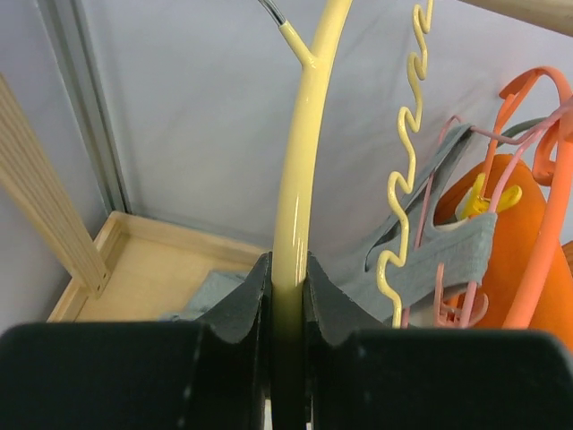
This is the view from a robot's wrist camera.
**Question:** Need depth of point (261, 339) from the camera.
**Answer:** 0.078 m

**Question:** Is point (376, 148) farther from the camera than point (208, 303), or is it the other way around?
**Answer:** point (208, 303)

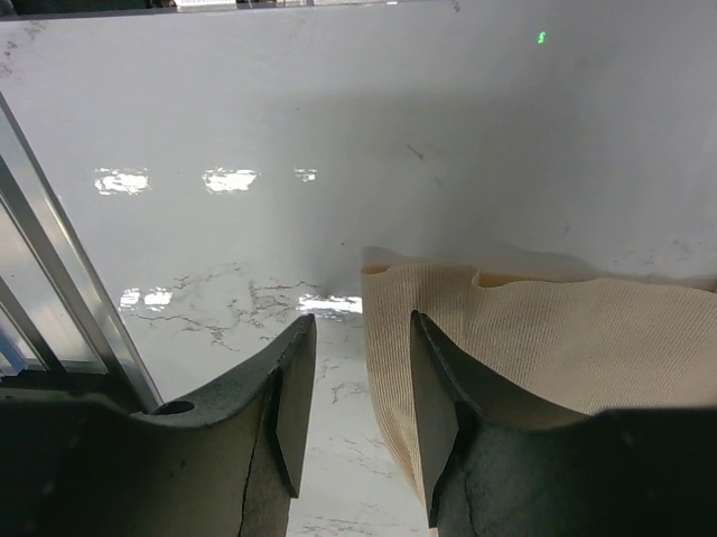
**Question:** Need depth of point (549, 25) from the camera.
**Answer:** 0.099 m

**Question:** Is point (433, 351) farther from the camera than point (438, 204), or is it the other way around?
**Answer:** point (438, 204)

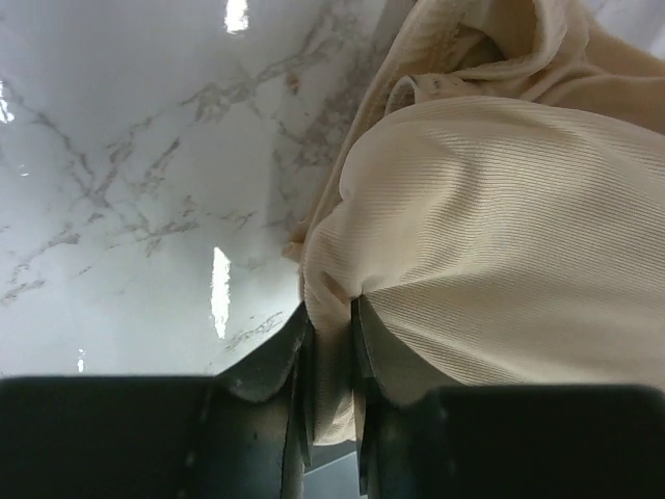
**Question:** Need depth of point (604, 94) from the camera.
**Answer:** 0.164 m

